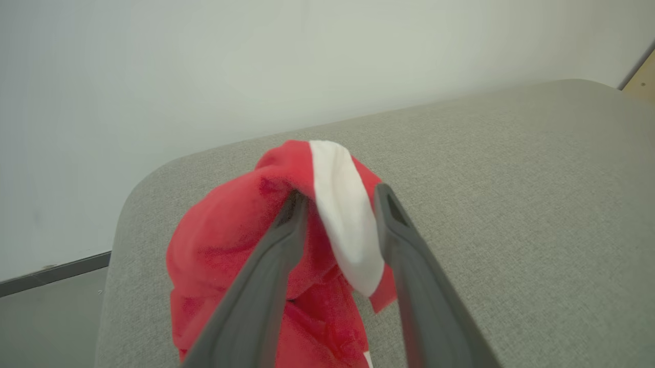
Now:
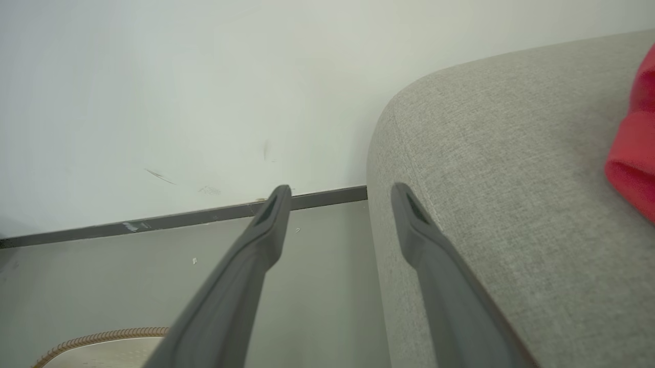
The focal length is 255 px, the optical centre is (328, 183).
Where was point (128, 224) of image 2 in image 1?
out of view
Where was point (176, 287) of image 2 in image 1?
out of view
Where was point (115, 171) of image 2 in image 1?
out of view
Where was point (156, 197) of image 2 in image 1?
out of view
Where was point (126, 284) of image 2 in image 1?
out of view
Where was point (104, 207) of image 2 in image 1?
out of view
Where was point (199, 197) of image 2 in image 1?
out of view
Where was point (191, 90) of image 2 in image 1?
out of view
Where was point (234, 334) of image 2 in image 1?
on the gripper
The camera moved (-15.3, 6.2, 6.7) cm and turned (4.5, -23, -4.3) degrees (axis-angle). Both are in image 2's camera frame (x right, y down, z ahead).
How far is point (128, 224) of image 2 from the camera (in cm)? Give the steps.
Same point in image 1: out of view, so can't triangulate
Estimated depth ≈ 66.0 cm
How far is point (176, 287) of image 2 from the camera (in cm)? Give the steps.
Same point in image 1: out of view, so can't triangulate
Estimated depth ≈ 53.3 cm
